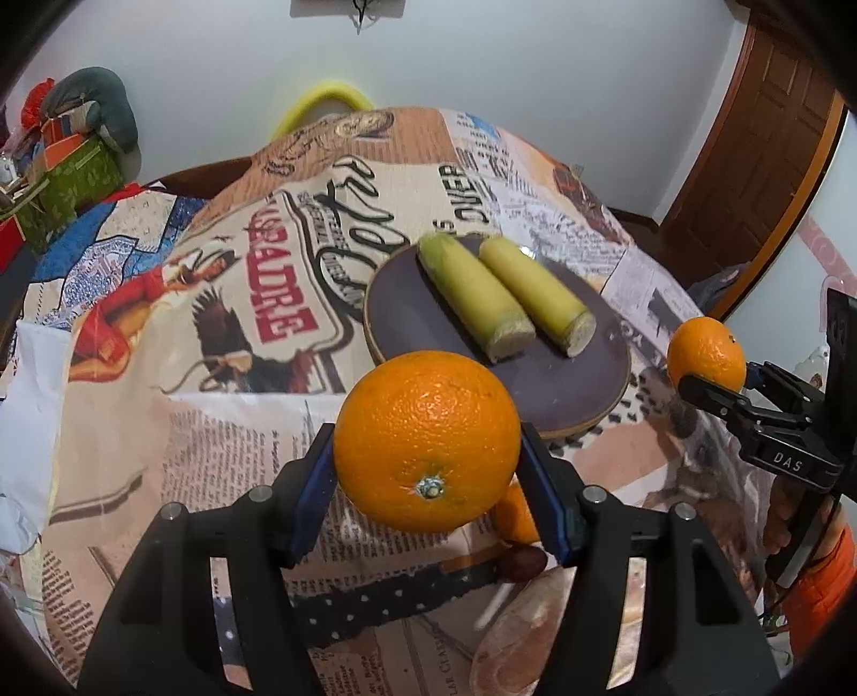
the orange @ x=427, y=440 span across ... 5.7 cm
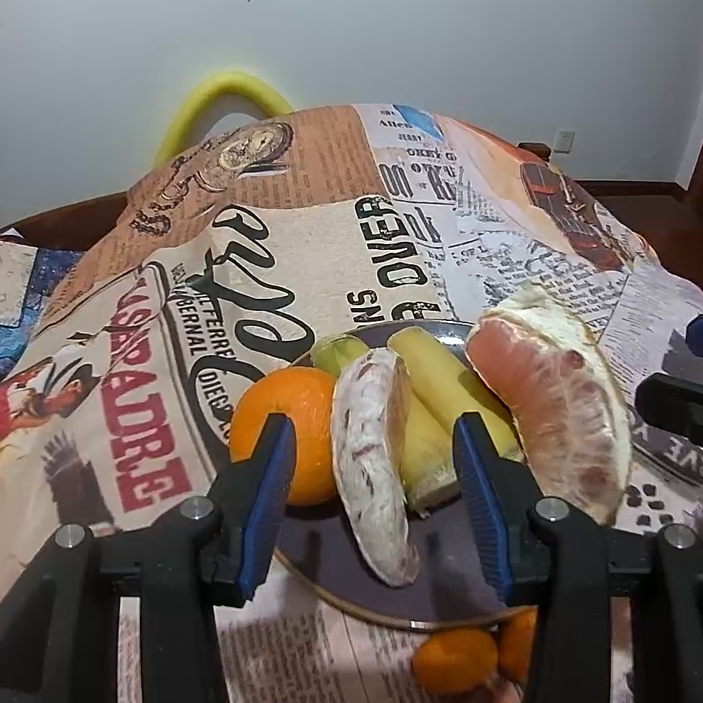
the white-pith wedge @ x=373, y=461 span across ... 2.5 cm
